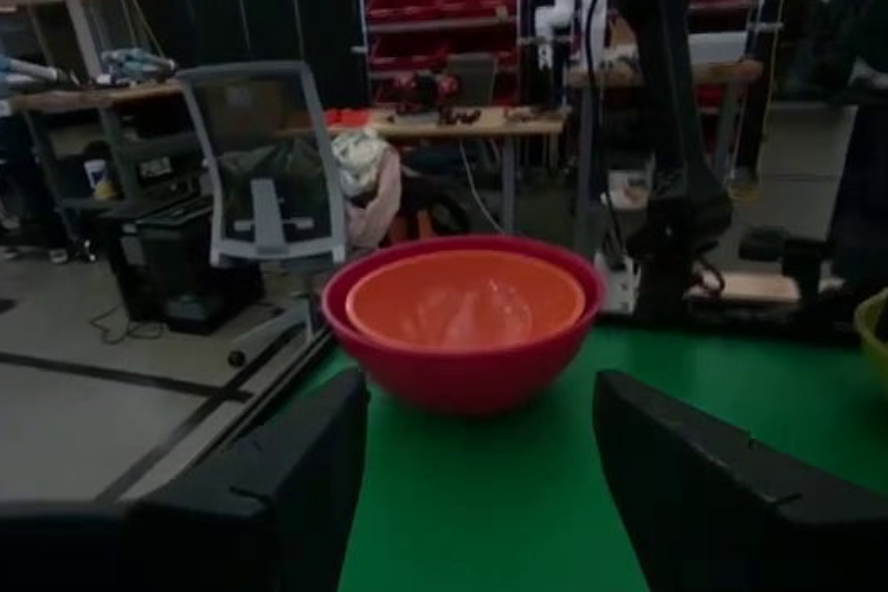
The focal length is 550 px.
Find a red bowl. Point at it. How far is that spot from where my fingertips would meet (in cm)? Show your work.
Where the fingertips would meet: pixel (493, 398), depth ≈ 11.0 cm
Red bowl: pixel (465, 374), depth ≈ 41.1 cm
Forward = object depth - fingertip depth = 41.1 - 11.0 = 30.1 cm
Right of the fingertips ≈ 0.7 cm
Down from the fingertips ≈ 3.5 cm
Straight-line distance = √(forward² + right² + down²) = √(30.1² + 0.7² + 3.5²) = 30.3 cm
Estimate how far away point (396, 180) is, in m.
2.043
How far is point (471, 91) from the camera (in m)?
3.174
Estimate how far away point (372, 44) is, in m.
3.645
